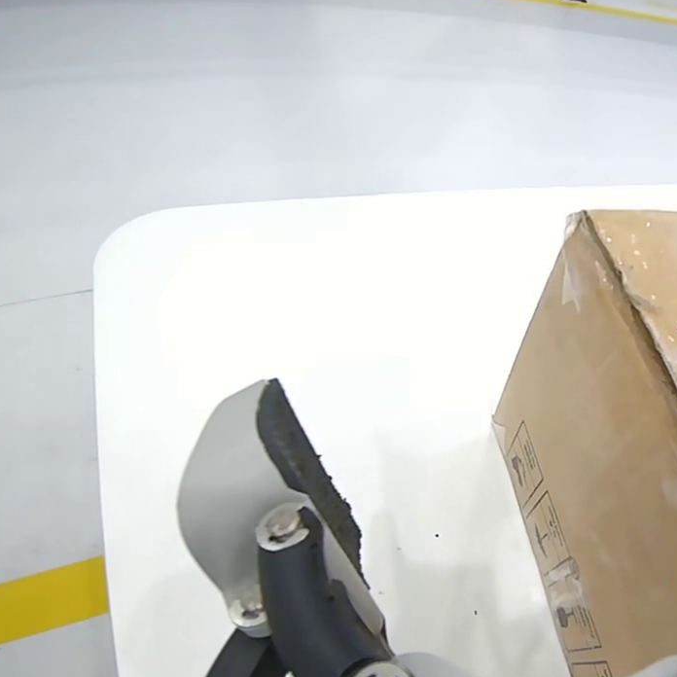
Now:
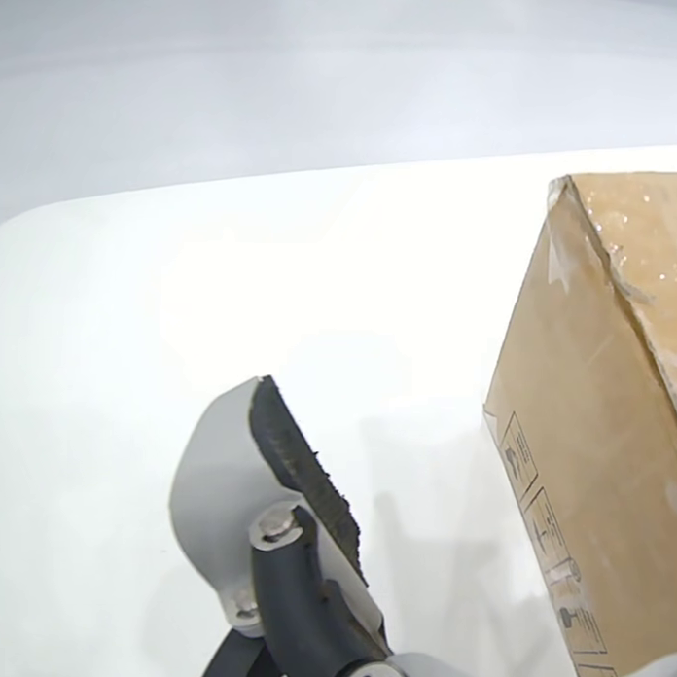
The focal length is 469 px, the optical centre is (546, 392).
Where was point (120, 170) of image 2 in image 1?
[163, 181]
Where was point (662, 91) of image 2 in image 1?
out of view
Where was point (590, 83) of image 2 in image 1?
[610, 117]
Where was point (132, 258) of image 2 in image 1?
[248, 265]
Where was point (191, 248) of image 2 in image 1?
[297, 259]
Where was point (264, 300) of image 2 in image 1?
[361, 307]
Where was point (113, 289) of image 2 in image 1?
[233, 291]
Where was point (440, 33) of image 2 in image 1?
[468, 66]
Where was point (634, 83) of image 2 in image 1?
[651, 119]
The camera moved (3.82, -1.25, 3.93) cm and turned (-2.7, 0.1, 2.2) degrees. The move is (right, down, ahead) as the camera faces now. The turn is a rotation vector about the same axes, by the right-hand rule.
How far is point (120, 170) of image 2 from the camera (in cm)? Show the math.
In image 1: (163, 181)
Lens distortion: too large to triangulate
Depth by eye ≈ 108.5 cm
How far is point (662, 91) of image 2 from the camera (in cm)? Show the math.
In image 1: out of view, so can't triangulate
Depth by eye ≈ 200.6 cm
